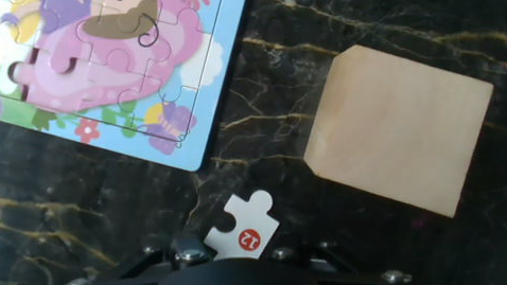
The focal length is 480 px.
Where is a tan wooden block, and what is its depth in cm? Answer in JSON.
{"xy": [401, 117], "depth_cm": 20.0}
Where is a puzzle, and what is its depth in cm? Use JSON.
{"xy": [101, 12], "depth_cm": 26.0}
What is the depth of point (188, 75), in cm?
26.0
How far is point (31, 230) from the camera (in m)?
0.267
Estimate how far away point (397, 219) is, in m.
0.261
